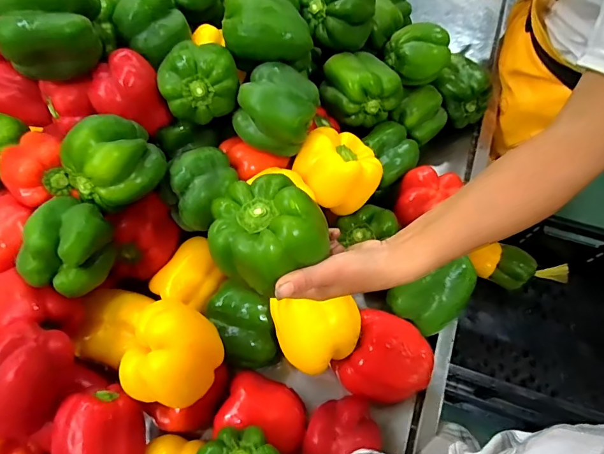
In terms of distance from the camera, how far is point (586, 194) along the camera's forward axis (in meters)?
1.588

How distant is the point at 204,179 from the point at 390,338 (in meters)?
0.272

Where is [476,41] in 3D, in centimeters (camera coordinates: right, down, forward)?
(31.7, -33.7, 74.4)

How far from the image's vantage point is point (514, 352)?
952mm

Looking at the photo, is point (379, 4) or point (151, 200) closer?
point (151, 200)

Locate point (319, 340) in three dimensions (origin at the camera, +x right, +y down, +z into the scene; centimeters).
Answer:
(1.8, 11.5, 41.2)

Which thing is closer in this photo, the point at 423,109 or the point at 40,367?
the point at 40,367

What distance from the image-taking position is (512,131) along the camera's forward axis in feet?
2.152

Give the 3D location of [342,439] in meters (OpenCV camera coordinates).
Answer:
(0.040, 0.210, 0.405)

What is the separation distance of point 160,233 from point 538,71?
0.573 metres

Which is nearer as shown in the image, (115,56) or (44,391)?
(44,391)

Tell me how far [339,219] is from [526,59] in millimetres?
376

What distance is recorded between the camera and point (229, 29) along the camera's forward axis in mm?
464

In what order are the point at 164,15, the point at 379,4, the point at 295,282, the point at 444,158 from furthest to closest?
the point at 444,158 → the point at 379,4 → the point at 164,15 → the point at 295,282

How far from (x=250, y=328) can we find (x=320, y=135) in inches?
9.42

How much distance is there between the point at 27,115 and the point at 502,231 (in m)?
0.636

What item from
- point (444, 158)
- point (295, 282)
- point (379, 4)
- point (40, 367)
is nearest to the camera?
point (295, 282)

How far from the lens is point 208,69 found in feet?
1.454

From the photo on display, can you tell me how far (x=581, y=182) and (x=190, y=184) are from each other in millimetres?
385

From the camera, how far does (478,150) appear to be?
24.56 inches

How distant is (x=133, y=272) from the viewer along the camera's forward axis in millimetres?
502

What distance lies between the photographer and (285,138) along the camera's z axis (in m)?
0.471

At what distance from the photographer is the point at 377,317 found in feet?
1.542
